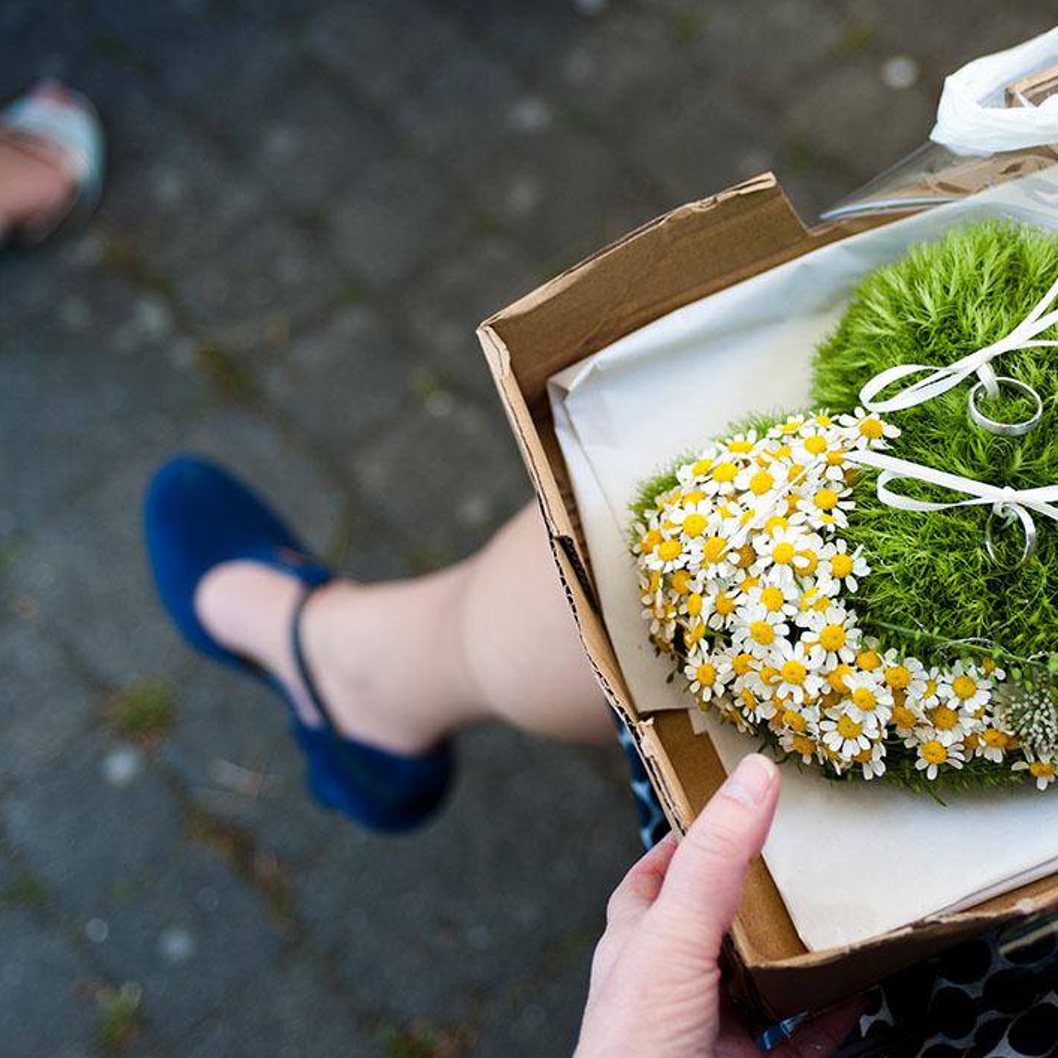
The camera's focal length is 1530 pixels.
Is it the blue suede shoe at 259,534 or the white ribbon bow at 1033,494 that's farther from the camera? Use a full sentence. Ranking the blue suede shoe at 259,534 and the white ribbon bow at 1033,494 by depth, the farther comes out as the blue suede shoe.
How wide is the blue suede shoe at 259,534 from the gripper's point of view? Use a full sentence. Side to side, the width of the blue suede shoe at 259,534 is about 3.0 in.
